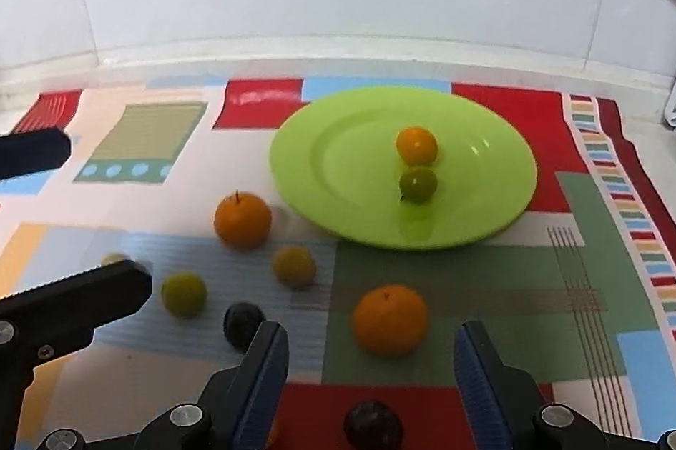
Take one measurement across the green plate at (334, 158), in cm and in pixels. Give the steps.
Real size ≈ 21.3 cm
Edge pixels: (270, 162), (536, 173)
Size in the image = √((536 - 270)² + (173 - 162)²) = 266 px
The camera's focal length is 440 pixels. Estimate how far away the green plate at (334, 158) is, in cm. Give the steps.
Distance from the camera = focal length · real size / size in the image = 440 · 21.3 / 266 = 35.2 cm
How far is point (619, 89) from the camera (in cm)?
43.9
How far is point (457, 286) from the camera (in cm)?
28.0
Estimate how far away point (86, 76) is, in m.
0.45
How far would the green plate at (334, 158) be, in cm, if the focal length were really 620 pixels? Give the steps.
Distance from the camera = focal length · real size / size in the image = 620 · 21.3 / 266 = 49.6 cm
